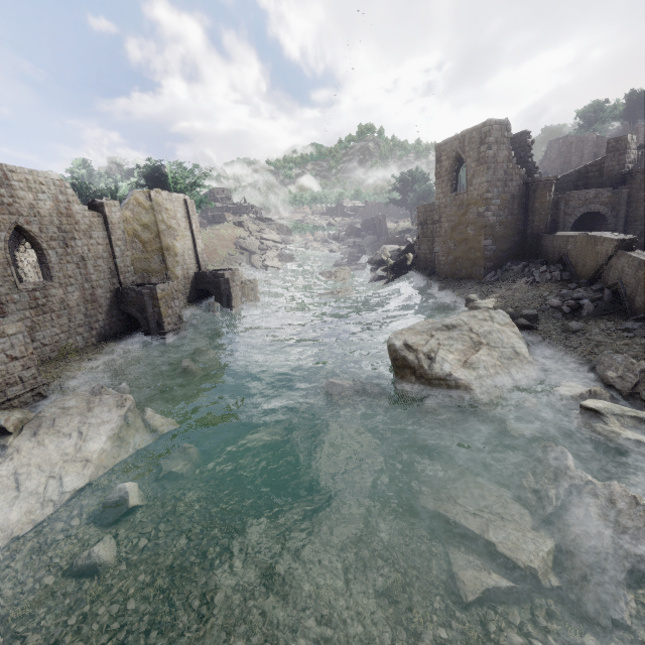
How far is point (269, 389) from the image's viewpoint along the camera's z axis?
1639cm

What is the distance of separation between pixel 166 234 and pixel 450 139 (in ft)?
80.0

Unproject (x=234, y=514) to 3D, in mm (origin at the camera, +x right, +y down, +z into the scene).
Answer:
(-2585, 5628, 9453)

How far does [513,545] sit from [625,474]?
401 centimetres

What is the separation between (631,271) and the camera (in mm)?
14633

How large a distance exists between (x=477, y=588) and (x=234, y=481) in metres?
7.30

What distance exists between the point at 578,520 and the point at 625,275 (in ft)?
42.6

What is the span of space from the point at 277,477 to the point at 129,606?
4.73 metres

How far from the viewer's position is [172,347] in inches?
821

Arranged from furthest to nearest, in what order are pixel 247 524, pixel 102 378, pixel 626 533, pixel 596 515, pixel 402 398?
pixel 102 378, pixel 402 398, pixel 247 524, pixel 596 515, pixel 626 533

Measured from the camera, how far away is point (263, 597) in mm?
7348

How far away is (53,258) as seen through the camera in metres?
17.7

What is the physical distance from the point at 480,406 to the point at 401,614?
7.39 m

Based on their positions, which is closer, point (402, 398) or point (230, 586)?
point (230, 586)

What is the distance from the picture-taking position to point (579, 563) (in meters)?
6.89

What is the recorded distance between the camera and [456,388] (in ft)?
39.2

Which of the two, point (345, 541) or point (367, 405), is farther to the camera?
point (367, 405)

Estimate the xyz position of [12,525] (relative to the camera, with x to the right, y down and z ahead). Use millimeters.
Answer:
(-8168, 5352, 8500)

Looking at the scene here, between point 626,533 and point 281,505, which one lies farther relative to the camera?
point 281,505

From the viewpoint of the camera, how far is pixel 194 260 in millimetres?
30406

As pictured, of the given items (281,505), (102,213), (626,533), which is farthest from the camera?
(102,213)

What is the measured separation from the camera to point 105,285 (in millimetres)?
20797

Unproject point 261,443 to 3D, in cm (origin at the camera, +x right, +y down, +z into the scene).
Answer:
(-236, 470, 1248)
